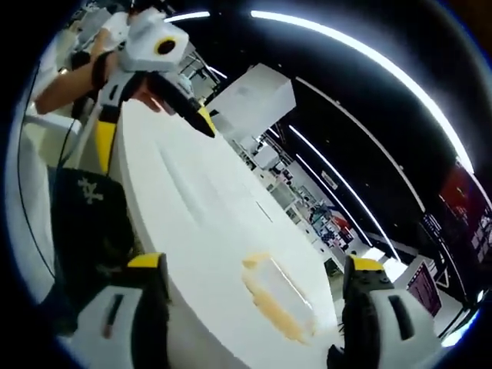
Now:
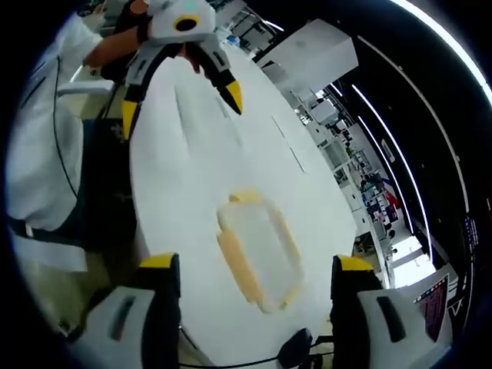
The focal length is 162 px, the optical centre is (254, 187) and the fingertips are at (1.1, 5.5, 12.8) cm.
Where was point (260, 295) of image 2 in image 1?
[297, 332]
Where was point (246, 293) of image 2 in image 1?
[287, 334]
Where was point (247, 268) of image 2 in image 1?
[284, 316]
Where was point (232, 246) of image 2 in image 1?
[267, 304]
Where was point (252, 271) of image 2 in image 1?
[287, 317]
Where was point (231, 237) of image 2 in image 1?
[265, 297]
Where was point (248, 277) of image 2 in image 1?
[286, 322]
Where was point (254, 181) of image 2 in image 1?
[251, 242]
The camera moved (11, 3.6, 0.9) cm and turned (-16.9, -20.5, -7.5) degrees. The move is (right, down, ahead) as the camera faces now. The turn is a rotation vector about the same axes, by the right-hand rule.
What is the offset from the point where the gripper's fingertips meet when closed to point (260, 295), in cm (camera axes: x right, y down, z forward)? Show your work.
Match in image 1: (297, 332)
Lens distortion: too large to triangulate
Depth ≈ 20.5 cm
Right of the camera ≈ 0.8 cm
Down from the camera ≈ 16.4 cm
Offset = (right, down, depth) − fingertips = (0.8, 16.4, 20.5) − (1.1, 5.5, 12.8) = (-0.3, 10.9, 7.7) cm
Between the fingers? no
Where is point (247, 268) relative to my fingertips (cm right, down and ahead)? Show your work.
Match in image 1: (284, 316)
Lens distortion: large, but it mostly cancels out here
Without the rotation = (284, 316) rotated by (16.9, 20.5, 7.5) degrees = (325, 266)
Disparity in x = 325 − 247 = 78 px
Pixels from centre = 325 − 254 = 71 px
Depth = (focal length × move right − pixels from centre × move ahead) ÷ disparity = (162 × 11 − 71 × 0.9) ÷ 78 = (1782 − 63.9) ÷ 78 = 1718.1 ÷ 78 = 22.0 cm
Right of the camera ≈ -1.0 cm
Down from the camera ≈ 12.1 cm
Offset = (right, down, depth) − fingertips = (-1.0, 12.1, 22.0) − (1.1, 5.5, 12.8) = (-2.1, 6.6, 9.2) cm
Between the fingers? no
